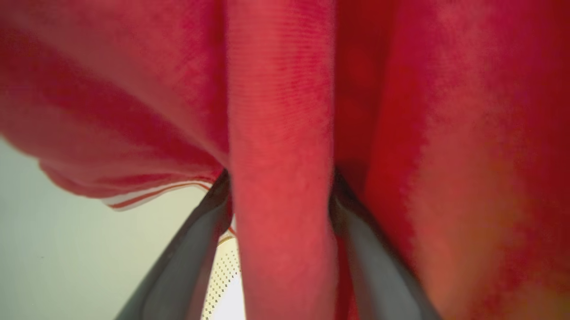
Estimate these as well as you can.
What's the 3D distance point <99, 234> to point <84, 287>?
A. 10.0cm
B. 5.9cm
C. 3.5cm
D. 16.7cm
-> D
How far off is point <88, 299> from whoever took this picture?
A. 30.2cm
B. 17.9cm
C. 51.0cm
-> C
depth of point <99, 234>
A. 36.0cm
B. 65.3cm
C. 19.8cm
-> B
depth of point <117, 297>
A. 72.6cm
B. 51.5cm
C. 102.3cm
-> B
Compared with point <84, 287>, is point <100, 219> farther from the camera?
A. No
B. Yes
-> B
